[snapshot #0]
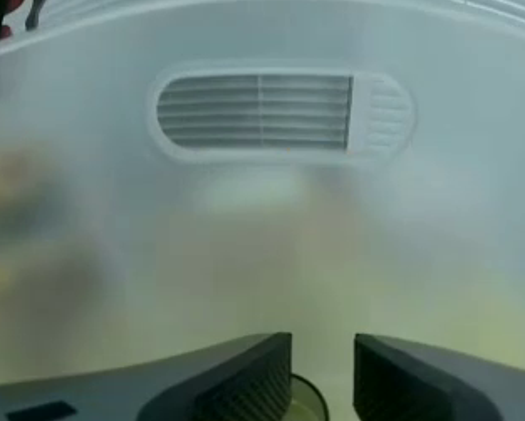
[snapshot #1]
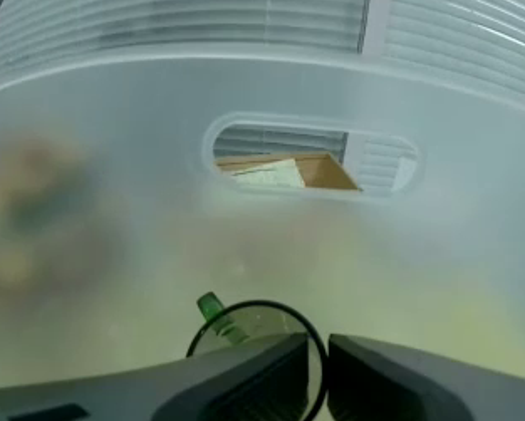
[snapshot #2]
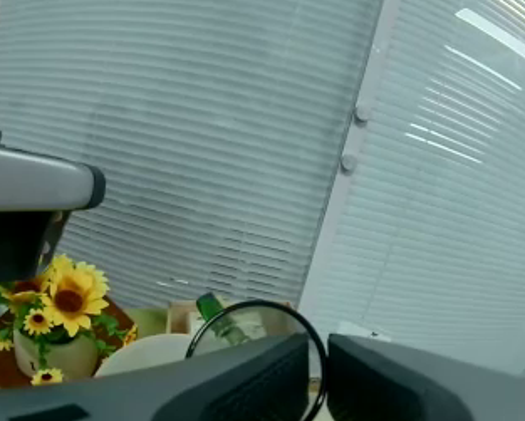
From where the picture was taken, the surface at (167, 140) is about 50.0cm away.
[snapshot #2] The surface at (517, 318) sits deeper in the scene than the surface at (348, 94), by 7.7cm.
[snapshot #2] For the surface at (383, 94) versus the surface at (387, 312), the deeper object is the surface at (387, 312).
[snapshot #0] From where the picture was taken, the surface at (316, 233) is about 42.8cm away.
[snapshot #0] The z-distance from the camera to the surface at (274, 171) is 41.8cm.
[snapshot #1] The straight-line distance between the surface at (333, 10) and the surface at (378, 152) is 25.7cm.
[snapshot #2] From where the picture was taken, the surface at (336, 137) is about 45.7cm away.
